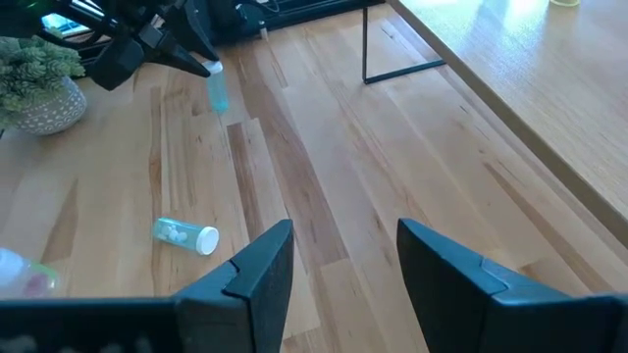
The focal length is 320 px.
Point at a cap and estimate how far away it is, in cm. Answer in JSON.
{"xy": [208, 235], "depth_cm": 30.6}
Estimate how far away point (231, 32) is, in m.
0.55
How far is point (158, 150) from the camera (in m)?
0.41
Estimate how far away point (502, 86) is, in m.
0.21
